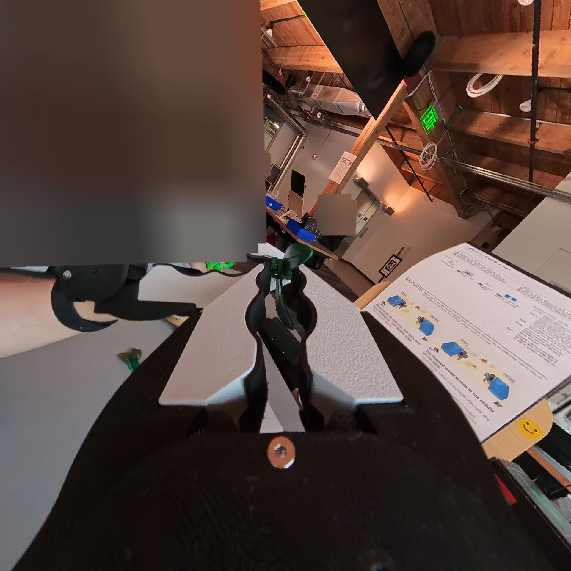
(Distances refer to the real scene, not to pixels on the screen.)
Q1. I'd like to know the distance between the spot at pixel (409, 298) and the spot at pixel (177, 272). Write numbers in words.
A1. Four hundred seventy-seven millimetres.

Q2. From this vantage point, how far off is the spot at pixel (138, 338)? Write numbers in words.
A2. Four hundred fifty-two millimetres.

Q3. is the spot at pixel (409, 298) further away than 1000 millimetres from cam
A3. No.

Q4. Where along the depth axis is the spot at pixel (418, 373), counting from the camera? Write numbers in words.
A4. Seventy-one millimetres.

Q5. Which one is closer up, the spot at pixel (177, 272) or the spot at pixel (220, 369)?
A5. The spot at pixel (220, 369).

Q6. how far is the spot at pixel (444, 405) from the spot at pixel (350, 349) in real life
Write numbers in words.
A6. Twenty-eight millimetres.

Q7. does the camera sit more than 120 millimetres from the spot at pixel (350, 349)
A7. No.

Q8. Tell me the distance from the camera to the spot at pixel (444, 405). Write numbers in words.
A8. Sixty-three millimetres.

